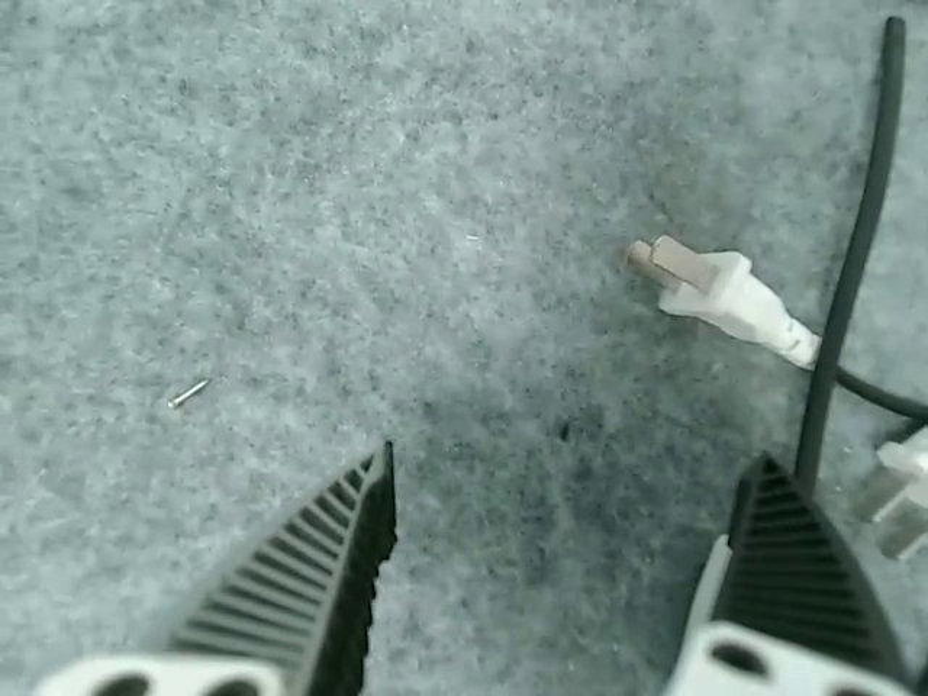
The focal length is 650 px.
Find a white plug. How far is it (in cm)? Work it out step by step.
Pixel: (714, 284)
Opposite edges: (627, 251), (799, 322)
Size in pixels = √((799 − 627)² + (322 − 251)²) = 186 px
Actual size ≈ 4.1 cm
Distance from the camera = focal length × actual size ÷ size in pixels = 650 × 4.1 ÷ 186 = 14.3 cm
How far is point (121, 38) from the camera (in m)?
0.15
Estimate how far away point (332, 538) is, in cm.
9.6
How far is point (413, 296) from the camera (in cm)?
15.4
